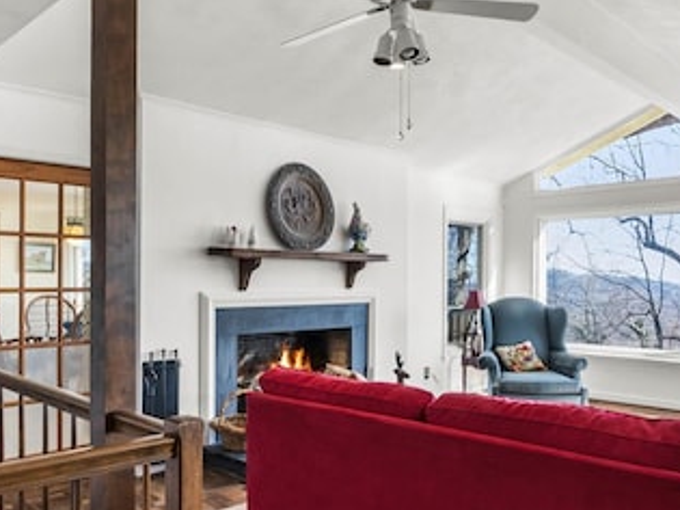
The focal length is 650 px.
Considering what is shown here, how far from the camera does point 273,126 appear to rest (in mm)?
4875

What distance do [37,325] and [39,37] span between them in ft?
5.15

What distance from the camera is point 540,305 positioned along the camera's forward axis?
6.36 m

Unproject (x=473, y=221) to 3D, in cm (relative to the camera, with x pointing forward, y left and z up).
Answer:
(706, -141, 35)

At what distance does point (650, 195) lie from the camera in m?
6.47

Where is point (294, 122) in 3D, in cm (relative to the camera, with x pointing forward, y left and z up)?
(491, 35, 100)

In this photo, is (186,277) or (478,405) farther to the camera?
(186,277)

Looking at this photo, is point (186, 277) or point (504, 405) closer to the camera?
point (504, 405)

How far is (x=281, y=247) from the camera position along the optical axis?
4908mm

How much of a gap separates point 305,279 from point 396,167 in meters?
1.49

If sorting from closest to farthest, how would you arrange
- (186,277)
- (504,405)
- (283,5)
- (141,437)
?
(141,437), (504,405), (283,5), (186,277)

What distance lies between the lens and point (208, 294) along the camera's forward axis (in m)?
4.39

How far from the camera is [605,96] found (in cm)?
591

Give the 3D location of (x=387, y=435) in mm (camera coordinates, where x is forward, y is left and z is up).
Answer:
(2441, -173, -676)

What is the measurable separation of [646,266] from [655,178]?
33.9 inches

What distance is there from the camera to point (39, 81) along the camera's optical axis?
3.53 metres

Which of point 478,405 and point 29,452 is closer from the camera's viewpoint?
point 478,405

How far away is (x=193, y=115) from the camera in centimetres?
437

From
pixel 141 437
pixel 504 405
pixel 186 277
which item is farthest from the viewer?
pixel 186 277

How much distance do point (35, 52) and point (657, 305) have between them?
587 centimetres

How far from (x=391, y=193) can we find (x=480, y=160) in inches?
45.8

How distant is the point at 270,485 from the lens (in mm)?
2907

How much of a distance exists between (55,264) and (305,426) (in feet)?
6.33
